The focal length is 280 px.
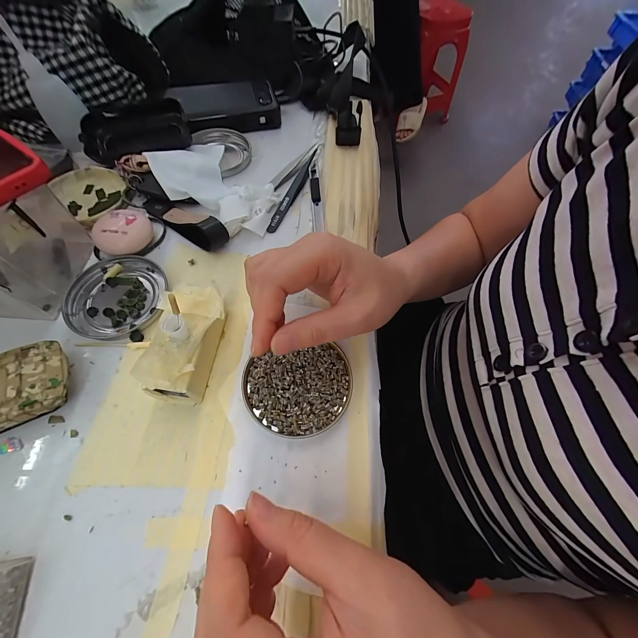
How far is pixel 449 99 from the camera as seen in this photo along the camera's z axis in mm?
1759

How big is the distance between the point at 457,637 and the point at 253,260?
0.208 metres

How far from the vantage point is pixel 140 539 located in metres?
0.170

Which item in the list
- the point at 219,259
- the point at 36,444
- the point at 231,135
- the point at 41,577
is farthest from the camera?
the point at 231,135

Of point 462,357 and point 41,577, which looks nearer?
point 41,577

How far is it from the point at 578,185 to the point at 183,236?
317mm

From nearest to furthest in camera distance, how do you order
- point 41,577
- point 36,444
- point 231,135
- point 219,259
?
point 41,577 < point 36,444 < point 219,259 < point 231,135

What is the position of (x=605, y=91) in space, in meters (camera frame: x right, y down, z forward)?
(0.182, -0.145, 0.179)

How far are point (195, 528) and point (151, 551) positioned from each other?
0.087 ft

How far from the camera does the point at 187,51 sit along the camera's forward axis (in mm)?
409

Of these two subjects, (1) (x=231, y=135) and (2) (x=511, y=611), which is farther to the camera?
(1) (x=231, y=135)

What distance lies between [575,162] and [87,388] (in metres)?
0.393

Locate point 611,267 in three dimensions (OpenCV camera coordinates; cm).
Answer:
(16.4, -2.9, 15.8)

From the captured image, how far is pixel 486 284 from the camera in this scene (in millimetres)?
232

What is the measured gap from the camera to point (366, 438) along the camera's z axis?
7.97 inches

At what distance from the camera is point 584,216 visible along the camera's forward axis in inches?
6.91

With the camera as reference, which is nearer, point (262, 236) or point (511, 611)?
point (511, 611)

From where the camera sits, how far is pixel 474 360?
0.234 meters

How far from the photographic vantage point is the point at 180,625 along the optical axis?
0.155 meters

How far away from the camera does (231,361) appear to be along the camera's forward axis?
0.731 feet

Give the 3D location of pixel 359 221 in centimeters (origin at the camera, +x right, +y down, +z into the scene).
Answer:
(4.2, -10.0, 28.9)

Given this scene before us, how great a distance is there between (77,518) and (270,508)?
0.136 meters

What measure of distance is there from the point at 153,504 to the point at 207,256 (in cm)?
19.8
